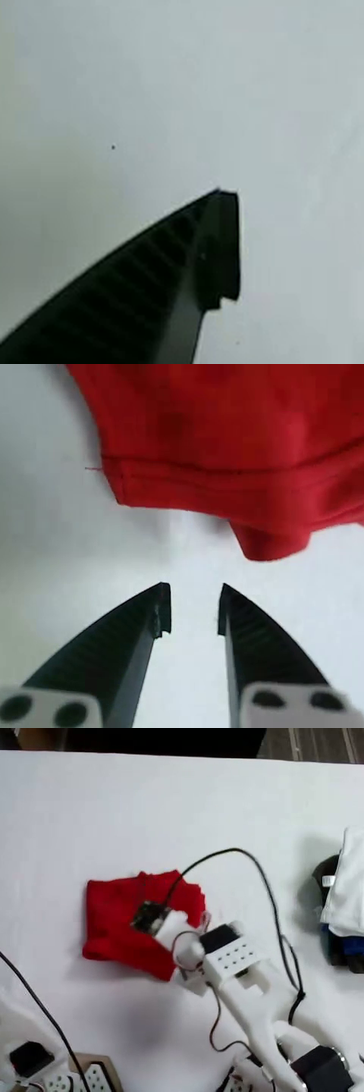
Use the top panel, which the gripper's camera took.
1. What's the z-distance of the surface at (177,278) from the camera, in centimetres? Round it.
11 cm
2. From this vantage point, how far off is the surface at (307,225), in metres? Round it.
0.24 m
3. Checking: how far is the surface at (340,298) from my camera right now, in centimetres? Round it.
25 cm
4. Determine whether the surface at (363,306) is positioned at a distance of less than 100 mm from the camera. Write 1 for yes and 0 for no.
0
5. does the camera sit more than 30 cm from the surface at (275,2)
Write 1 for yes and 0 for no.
0
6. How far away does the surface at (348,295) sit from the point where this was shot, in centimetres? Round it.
24 cm
